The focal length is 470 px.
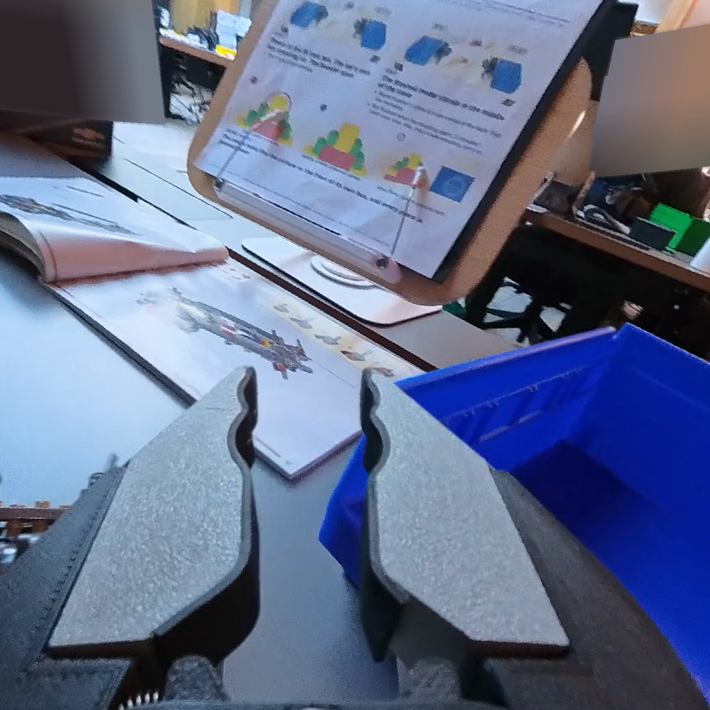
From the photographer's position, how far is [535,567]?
0.07m

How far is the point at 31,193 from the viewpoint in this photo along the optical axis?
0.50 meters

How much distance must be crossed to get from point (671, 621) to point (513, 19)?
1.561 feet

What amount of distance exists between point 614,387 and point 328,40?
0.41m

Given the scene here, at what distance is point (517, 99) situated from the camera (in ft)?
1.45

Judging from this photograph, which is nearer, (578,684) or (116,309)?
(578,684)

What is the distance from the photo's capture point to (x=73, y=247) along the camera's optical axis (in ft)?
1.20

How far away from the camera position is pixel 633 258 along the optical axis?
1.40 m

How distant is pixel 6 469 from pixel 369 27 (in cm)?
49.0

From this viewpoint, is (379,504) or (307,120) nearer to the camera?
(379,504)

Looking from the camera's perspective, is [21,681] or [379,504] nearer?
[21,681]

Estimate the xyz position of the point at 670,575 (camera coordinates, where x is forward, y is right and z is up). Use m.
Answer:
(0.294, 0.193, -0.140)

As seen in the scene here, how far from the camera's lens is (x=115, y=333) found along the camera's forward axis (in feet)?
1.05

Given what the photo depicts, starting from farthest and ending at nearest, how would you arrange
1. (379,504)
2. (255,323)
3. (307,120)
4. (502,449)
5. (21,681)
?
(307,120) → (255,323) → (502,449) → (379,504) → (21,681)

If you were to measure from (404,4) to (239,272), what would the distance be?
286 mm

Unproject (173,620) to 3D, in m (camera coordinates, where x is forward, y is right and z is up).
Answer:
(0.058, -0.025, -0.037)

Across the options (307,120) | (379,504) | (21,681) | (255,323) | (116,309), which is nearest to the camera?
(21,681)

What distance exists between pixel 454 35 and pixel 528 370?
0.35m

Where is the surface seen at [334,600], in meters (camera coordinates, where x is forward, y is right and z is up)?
(0.200, -0.010, -0.114)

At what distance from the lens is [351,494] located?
18.8 centimetres

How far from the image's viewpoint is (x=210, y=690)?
5.0 centimetres

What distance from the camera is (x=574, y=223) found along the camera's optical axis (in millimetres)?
1502

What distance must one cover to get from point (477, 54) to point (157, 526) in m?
0.50
